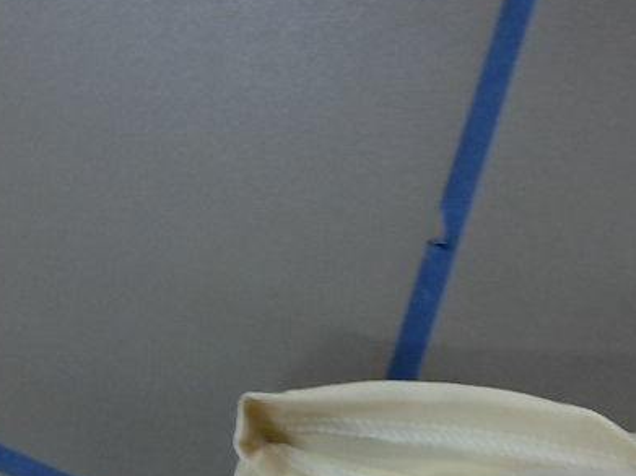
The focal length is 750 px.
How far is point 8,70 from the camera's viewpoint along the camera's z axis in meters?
0.31

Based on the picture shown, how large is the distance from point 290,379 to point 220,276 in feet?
0.14

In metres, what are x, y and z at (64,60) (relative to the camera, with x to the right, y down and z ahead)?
(-0.094, -0.066, 0.296)

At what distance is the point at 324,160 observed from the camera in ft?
0.83

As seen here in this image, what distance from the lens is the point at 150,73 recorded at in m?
0.28

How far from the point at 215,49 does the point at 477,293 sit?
0.12m

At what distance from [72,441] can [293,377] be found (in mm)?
90

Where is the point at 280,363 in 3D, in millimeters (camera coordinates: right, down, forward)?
(-13, 43, 255)

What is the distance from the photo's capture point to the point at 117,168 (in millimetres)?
281

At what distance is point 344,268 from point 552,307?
69 mm

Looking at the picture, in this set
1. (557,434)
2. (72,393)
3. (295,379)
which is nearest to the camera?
(557,434)

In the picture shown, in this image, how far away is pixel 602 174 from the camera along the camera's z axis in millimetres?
227

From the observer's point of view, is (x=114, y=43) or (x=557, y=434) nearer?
(x=557, y=434)

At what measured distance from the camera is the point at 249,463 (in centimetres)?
23.1

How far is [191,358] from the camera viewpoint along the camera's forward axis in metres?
0.27

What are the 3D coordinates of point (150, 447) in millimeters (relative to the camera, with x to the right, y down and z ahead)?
(-59, 74, 268)

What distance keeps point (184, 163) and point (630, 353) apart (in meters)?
0.16

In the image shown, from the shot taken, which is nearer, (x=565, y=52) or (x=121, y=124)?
(x=565, y=52)

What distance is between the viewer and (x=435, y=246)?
0.795 feet

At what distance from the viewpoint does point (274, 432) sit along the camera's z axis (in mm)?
233

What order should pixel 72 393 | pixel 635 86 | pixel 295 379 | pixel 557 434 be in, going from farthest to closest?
pixel 72 393 > pixel 295 379 > pixel 635 86 > pixel 557 434

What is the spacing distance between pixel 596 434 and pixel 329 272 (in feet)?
0.33

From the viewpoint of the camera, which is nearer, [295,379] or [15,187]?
[295,379]
